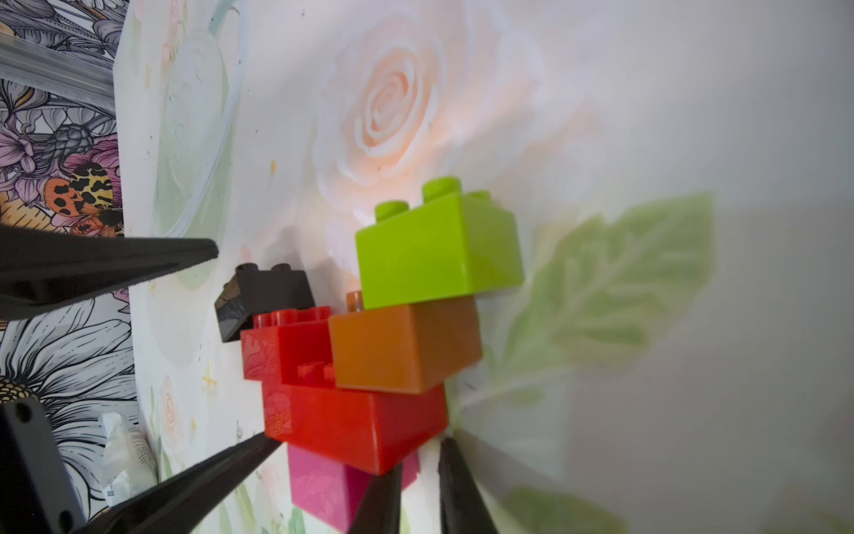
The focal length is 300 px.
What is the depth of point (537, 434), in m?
0.084
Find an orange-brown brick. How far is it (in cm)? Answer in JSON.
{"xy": [398, 347], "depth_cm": 7.6}
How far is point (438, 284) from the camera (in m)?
0.070
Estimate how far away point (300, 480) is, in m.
0.110
